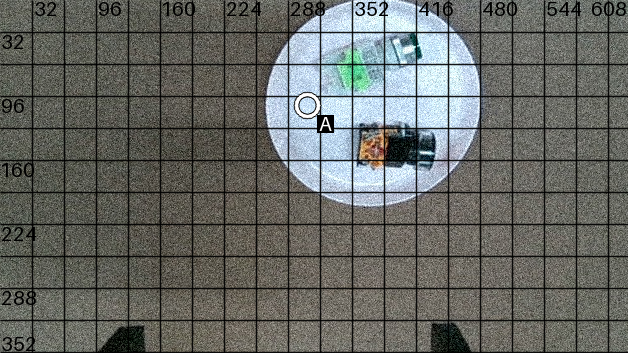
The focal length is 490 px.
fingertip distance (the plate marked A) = 287 mm
